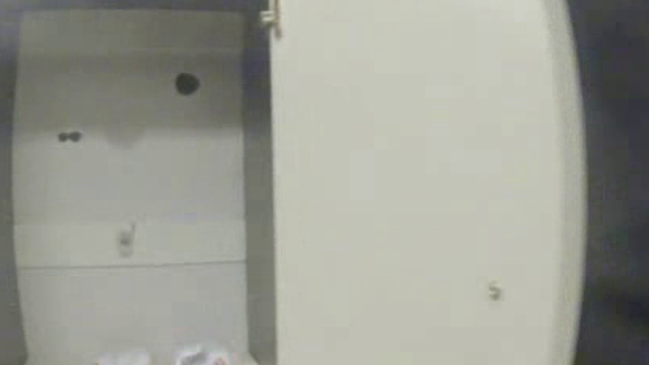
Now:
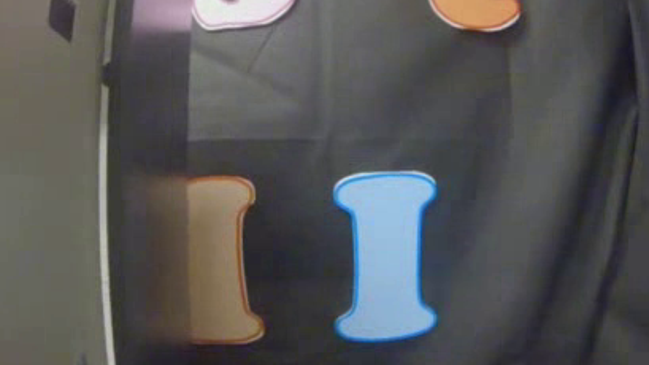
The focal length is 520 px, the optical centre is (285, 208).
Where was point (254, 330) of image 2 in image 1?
hidden
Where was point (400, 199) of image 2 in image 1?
hidden
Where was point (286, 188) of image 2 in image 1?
hidden
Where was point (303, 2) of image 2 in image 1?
hidden
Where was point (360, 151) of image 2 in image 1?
hidden
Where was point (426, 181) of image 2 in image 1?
hidden
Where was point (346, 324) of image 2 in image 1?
hidden
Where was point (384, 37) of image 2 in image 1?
hidden
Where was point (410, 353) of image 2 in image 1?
hidden
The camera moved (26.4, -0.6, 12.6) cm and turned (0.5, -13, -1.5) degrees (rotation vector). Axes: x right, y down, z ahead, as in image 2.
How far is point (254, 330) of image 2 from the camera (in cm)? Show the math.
In image 1: hidden, so can't triangulate
Estimated depth ≈ 85.0 cm
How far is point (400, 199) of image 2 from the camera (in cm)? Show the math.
In image 1: hidden, so can't triangulate
Estimated depth ≈ 82.6 cm
